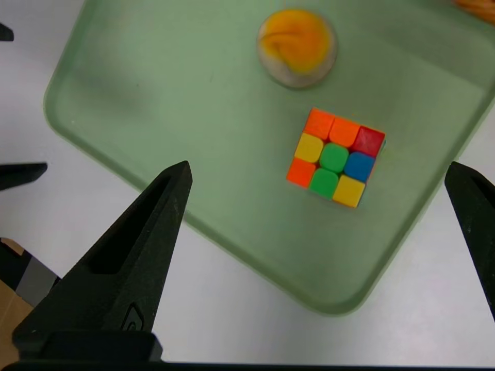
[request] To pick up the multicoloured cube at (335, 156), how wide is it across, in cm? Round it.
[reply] ~5cm.
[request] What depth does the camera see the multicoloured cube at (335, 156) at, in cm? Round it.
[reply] ~23cm.
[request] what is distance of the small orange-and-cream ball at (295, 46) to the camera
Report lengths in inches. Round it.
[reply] ~10in.
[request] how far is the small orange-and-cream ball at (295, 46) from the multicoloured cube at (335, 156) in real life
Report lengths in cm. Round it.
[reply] ~9cm.
